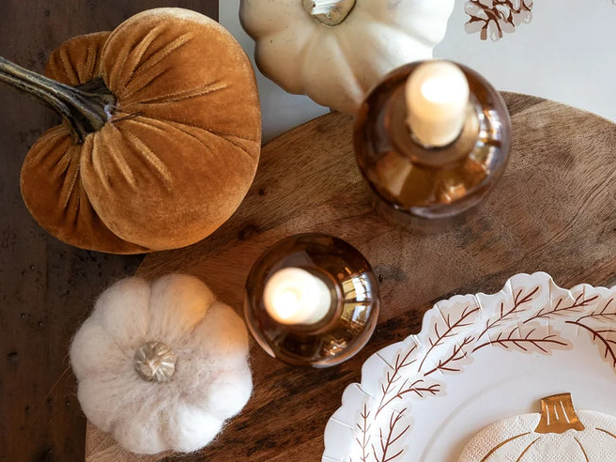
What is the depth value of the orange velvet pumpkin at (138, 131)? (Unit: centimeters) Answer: 56.6
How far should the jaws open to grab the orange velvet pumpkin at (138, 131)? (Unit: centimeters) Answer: 11.6
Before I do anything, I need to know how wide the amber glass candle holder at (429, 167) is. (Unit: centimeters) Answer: 7.3
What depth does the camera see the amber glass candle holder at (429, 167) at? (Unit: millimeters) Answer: 546
